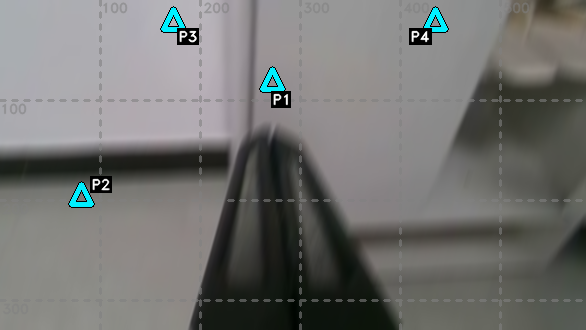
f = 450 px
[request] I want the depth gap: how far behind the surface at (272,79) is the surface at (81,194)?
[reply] 291 millimetres
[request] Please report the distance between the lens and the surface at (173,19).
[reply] 577 millimetres
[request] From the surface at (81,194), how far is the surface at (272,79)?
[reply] 455 millimetres
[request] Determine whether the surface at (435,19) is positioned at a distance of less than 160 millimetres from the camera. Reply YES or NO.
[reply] NO
